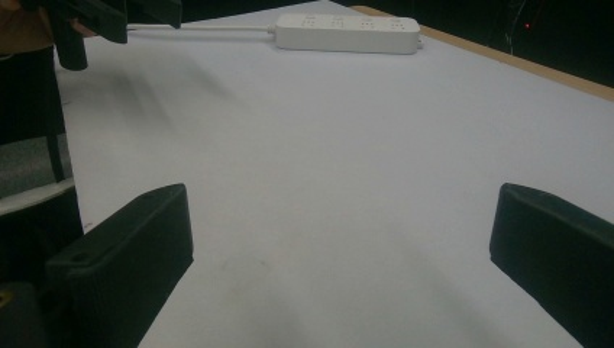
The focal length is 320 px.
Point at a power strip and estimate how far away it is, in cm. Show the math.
Position in the image: (364, 34)
Edge pixels: (275, 30), (417, 36)
Span in the image = sqrt((417 - 275)^2 + (36 - 30)^2) = 142 px
Actual span: about 19.4 cm
Distance = focal length * actual span / span in the image = 320 * 19.4 / 142 = 43.7 cm
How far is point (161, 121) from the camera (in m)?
0.306
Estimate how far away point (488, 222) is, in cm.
21.5
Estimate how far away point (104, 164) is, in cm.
25.6
